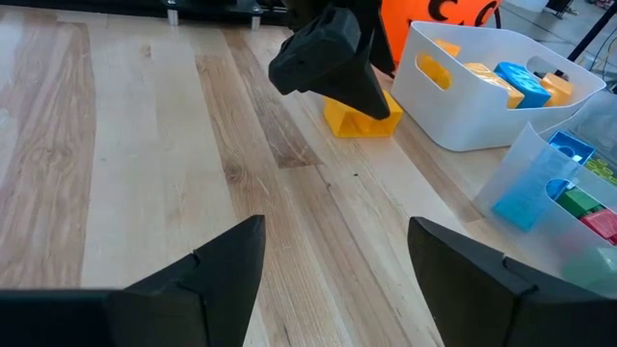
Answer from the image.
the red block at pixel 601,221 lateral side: right
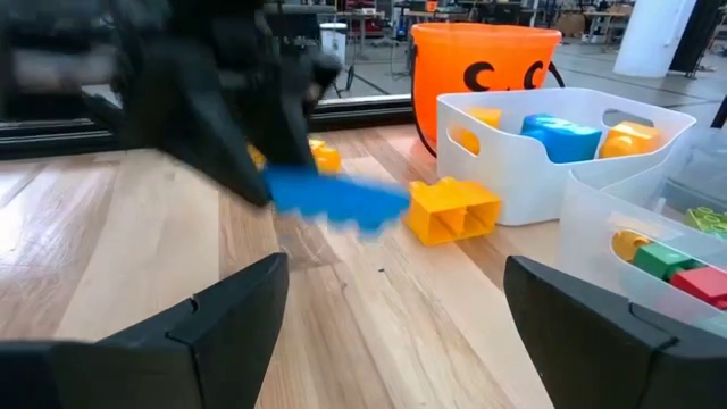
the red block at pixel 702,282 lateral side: right
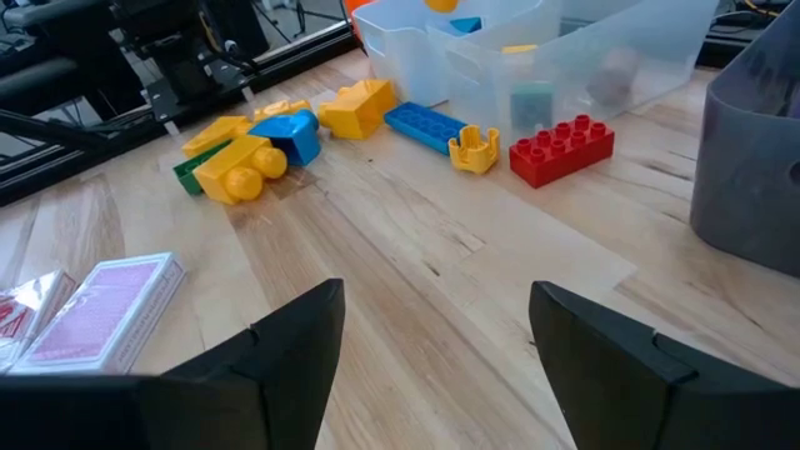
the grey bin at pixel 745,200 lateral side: right
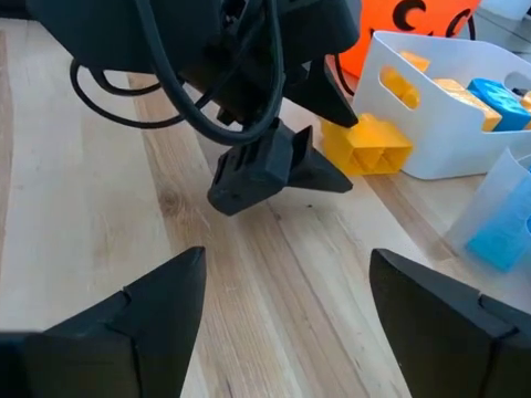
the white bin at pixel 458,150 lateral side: right
